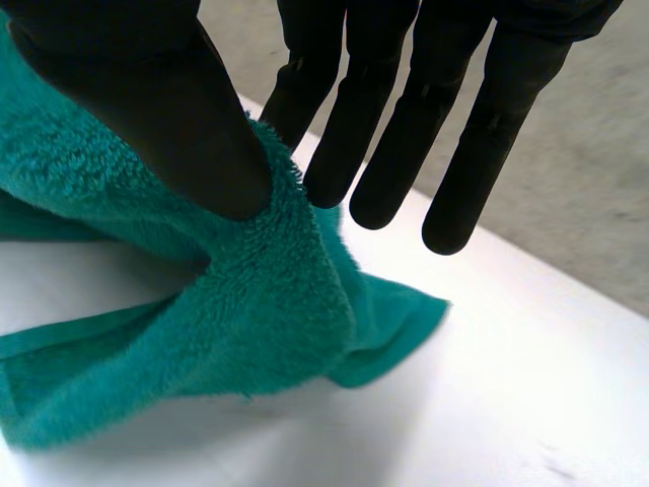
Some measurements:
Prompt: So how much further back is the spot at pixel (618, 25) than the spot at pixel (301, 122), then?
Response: 0.339 m

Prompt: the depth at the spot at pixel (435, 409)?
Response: 0.277 m

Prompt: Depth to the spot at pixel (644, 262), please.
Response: 0.536 m

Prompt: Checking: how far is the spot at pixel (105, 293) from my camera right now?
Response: 0.272 m

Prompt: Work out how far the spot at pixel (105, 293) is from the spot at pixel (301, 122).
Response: 0.207 m

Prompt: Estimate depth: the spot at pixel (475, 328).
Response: 0.382 m

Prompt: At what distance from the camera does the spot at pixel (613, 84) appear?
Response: 0.497 m

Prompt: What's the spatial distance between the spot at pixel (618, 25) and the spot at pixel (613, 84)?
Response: 0.067 m

